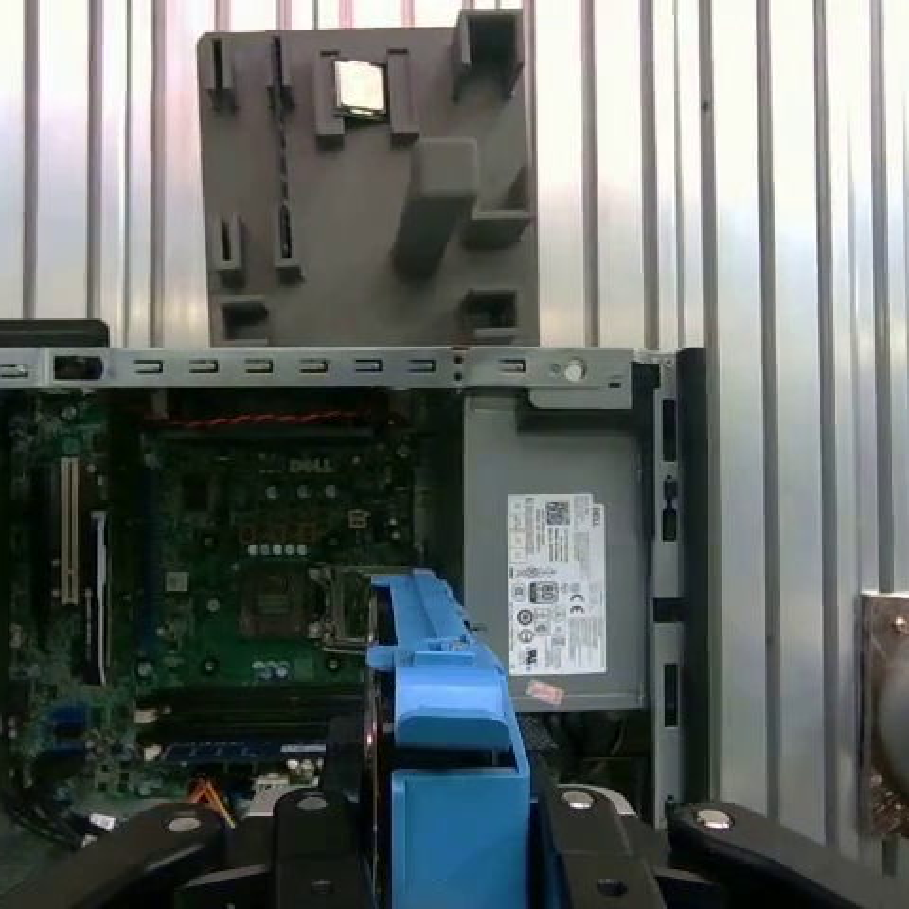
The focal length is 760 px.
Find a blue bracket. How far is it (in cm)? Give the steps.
Position in the image: (459, 822)
Edge pixels: (395, 746), (520, 733)
Apparent size = √((520 - 395)² + (746 - 733)²) = 126 px
Actual size ≈ 2.0 cm
Distance from the camera = focal length × actual size / apparent size = 760 × 2.0 / 126 = 12.1 cm
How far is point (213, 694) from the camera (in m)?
0.45
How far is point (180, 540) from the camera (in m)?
0.45
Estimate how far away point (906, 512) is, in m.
0.50
